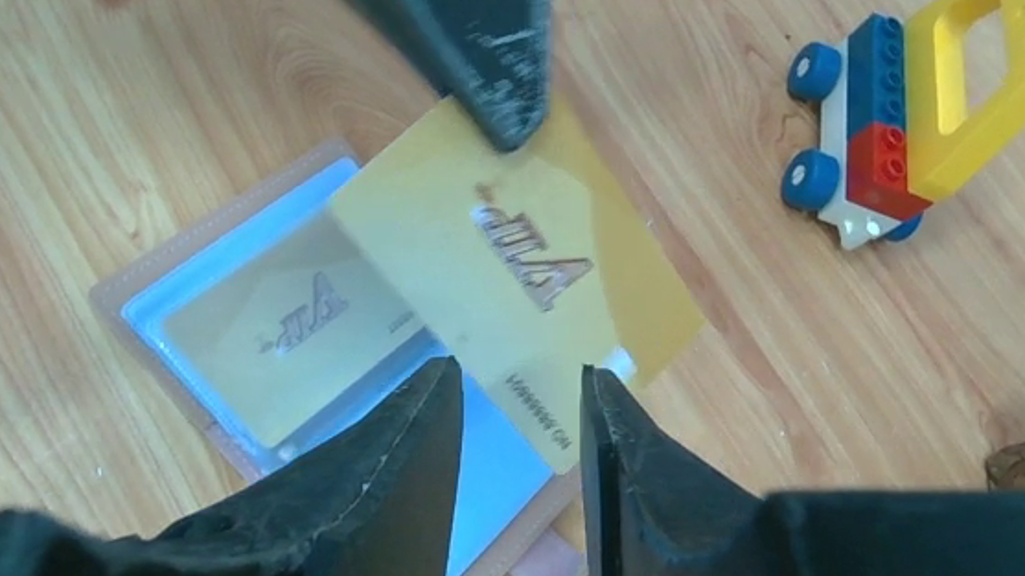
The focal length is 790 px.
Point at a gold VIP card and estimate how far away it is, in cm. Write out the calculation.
Pixel: (506, 238)
Edge pixels: (441, 340), (617, 184)
Size in pixels = sqrt((617 - 441)^2 + (340 - 184)^2) = 235 px
True size: about 5.3 cm
Distance from the camera = focal length * true size / size in pixels = 790 * 5.3 / 235 = 17.8 cm
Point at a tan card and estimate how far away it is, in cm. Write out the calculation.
Pixel: (289, 330)
Edge pixels: (243, 266), (342, 389)
Size in pixels = sqrt((342 - 243)^2 + (389 - 266)^2) = 158 px
True size: about 5.3 cm
Distance from the camera = focal length * true size / size in pixels = 790 * 5.3 / 158 = 26.5 cm
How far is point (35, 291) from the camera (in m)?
0.249
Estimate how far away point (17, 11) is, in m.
0.278
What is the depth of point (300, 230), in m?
0.276
